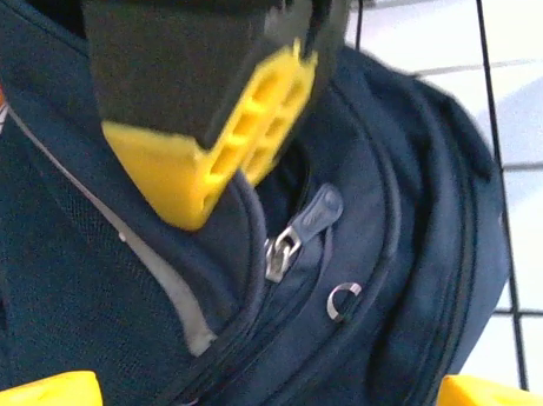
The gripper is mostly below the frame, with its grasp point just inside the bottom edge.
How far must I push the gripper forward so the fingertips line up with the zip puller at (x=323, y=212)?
0.095 m
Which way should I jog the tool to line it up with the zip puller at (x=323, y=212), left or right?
right
